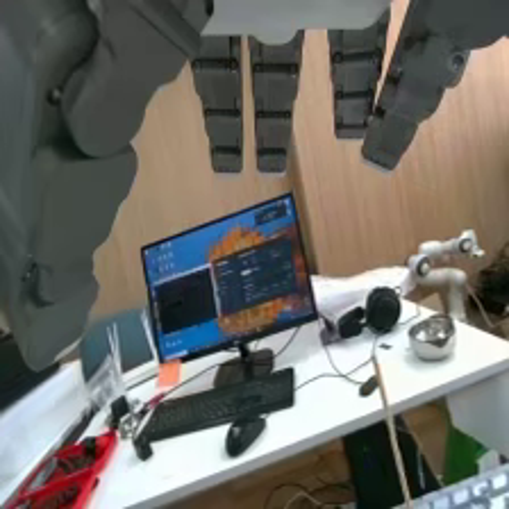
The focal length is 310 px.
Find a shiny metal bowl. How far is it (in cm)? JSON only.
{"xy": [432, 337], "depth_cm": 75.4}
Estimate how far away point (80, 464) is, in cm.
83.0
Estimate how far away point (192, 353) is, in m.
1.036
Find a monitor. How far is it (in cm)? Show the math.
Pixel: (242, 278)
Endpoints: (150, 308), (303, 257)
Apparent size = √((303 - 150)² + (308 - 257)²) = 161 px
Actual size ≈ 53.4 cm
Distance = focal length × actual size / apparent size = 310 × 53.4 / 161 = 102.8 cm
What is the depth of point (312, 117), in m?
2.538
